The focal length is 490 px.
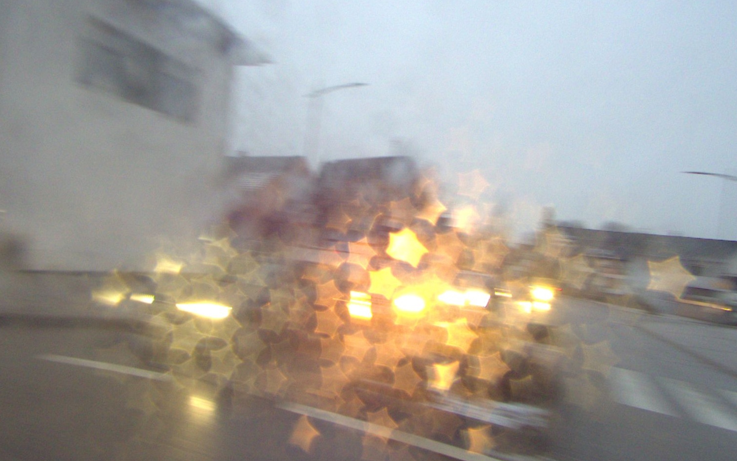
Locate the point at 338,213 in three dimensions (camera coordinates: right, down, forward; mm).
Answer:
(-2113, -1170, 34357)

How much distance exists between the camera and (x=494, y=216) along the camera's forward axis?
126 feet

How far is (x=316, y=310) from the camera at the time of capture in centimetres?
779

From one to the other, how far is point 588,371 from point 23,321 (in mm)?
9661

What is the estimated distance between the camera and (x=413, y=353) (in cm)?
639

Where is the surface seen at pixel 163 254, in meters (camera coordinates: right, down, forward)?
(-6.30, 0.70, 14.72)

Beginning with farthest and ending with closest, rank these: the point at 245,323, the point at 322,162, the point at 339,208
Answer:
the point at 322,162, the point at 339,208, the point at 245,323

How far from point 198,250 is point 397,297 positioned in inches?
312

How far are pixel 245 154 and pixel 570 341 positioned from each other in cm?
3915

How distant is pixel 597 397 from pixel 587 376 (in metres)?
1.67

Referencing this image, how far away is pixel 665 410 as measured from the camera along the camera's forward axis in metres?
7.00

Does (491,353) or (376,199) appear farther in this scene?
(376,199)

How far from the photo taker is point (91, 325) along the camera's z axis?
297 inches

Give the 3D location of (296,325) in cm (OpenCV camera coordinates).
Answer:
(-111, 140, 736)

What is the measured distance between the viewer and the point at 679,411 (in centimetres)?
703

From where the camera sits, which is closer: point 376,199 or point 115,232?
point 115,232

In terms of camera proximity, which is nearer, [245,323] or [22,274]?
[245,323]

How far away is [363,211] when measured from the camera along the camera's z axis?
33171 mm

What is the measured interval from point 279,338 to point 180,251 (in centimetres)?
961

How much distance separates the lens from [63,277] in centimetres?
1187

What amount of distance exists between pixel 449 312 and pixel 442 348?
8548 millimetres

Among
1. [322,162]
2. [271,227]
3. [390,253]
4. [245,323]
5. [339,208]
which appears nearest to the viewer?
[245,323]

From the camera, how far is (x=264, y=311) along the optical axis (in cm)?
678
